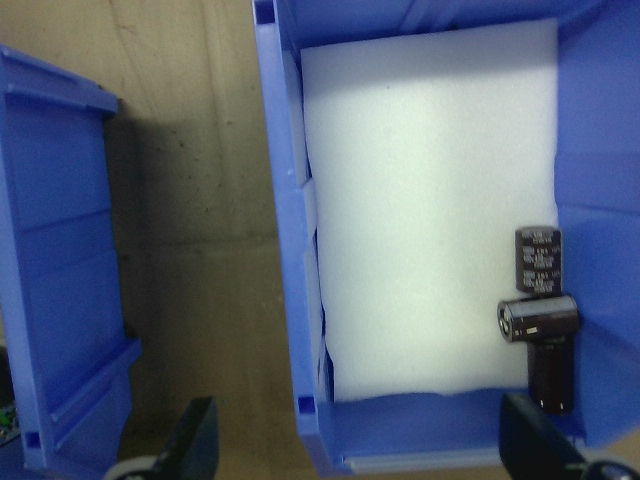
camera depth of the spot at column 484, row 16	298 mm.
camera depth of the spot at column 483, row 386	357 mm.
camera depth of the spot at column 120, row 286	368 mm.
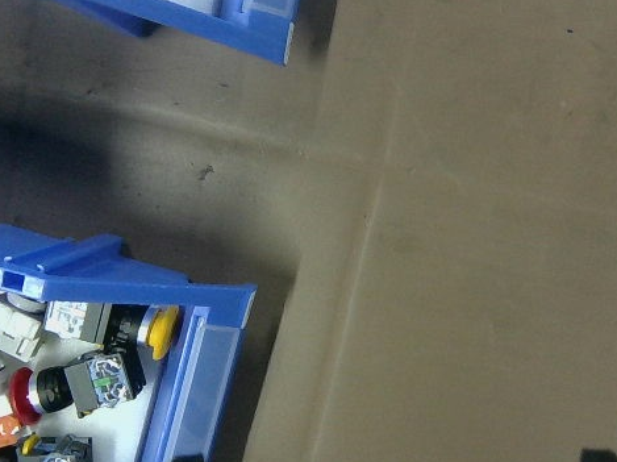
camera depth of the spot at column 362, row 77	420 mm.
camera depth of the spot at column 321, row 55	419 mm.
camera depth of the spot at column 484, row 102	417 mm.
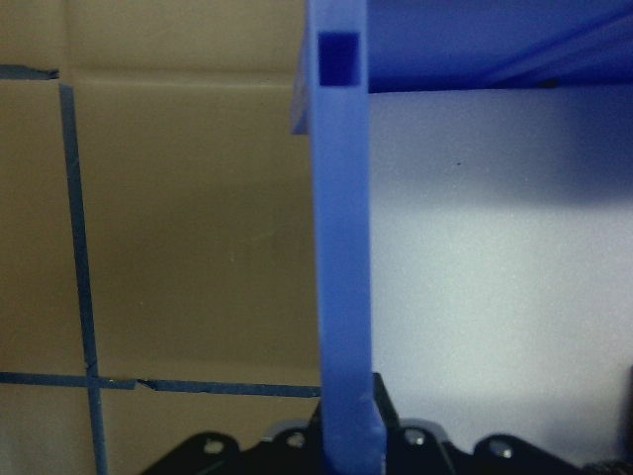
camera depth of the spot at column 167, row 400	369 mm.
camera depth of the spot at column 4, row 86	323 mm.
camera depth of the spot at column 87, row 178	335 mm.
